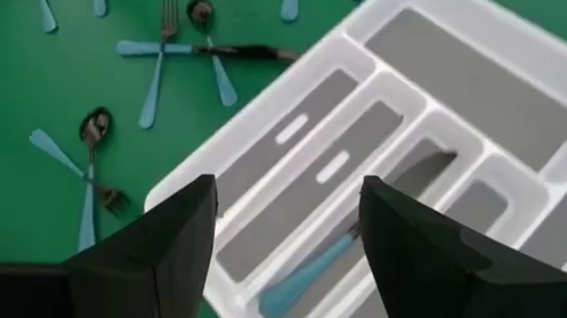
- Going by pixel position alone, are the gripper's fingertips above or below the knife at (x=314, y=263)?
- Above.
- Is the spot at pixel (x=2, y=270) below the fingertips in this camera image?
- Yes.
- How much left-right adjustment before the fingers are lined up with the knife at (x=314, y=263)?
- Right: 46 mm.
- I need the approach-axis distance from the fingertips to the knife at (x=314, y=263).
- 171 mm.
